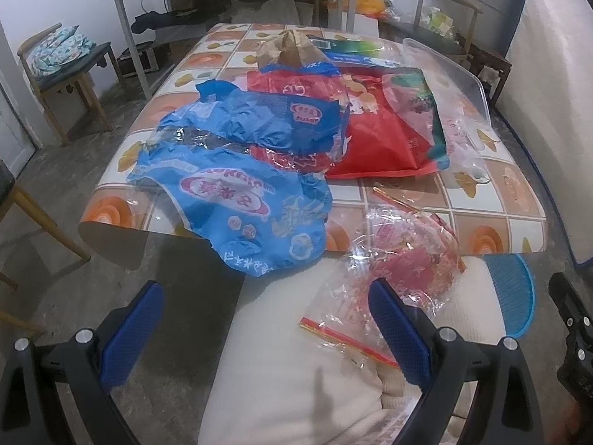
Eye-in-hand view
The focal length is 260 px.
Input: Give me the width of the blue wrapper near [261, 216], please. (Unit: inches) Tell me briefly.
Output: The estimated width of the blue wrapper near [261, 216] is 3.6 in.
Input: Can you tell how far the blue wrapper near [261, 216] is from the camera (inches)? Tell me briefly.
Output: The blue wrapper near [261, 216] appears at a camera distance of 8.8 in.
